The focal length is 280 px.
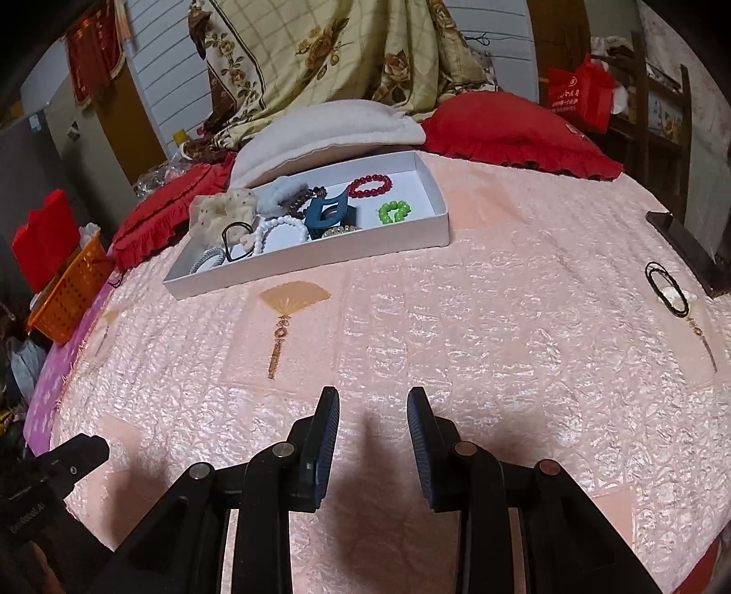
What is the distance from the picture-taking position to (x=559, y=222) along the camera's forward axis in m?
0.24

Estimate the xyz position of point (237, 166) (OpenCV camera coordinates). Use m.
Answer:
(-0.253, -0.308, 0.443)

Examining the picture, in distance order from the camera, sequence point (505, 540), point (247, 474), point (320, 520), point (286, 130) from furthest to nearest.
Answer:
point (286, 130), point (320, 520), point (247, 474), point (505, 540)

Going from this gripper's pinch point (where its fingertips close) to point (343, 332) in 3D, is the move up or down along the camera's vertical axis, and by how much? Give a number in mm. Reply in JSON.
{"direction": "up", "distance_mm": 30}

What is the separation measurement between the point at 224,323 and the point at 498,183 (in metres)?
0.36

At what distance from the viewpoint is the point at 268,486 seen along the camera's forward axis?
62mm

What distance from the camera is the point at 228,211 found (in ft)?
1.18

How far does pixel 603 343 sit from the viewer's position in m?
0.15

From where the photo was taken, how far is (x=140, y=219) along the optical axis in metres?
0.40

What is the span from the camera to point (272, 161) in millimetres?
428

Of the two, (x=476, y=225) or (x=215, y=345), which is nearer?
(x=215, y=345)

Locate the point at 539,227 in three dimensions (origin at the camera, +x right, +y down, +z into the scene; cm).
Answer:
(17.7, -10.0, 24.0)

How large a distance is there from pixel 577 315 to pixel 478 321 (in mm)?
83

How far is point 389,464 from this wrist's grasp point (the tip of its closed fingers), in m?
0.05

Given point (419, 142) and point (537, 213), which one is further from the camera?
point (419, 142)

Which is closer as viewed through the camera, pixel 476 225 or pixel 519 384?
pixel 519 384

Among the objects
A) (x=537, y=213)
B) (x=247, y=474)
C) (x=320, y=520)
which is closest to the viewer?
(x=247, y=474)

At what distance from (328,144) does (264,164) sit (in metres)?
0.13

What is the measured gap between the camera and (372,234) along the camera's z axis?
241mm

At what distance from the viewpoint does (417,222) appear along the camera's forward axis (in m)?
0.23

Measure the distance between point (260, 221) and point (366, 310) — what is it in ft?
0.83

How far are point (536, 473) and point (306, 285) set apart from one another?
23.3 centimetres

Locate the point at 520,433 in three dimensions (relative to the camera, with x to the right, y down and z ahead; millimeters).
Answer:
(87, 62, 136)

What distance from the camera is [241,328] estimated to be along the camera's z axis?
0.24 m

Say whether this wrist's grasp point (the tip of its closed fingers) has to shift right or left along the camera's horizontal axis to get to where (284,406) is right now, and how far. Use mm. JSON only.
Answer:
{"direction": "left", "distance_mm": 58}

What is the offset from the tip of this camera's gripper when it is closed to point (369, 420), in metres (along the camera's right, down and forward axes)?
(0.000, 0.021, 0.034)

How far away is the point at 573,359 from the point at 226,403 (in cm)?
25.3
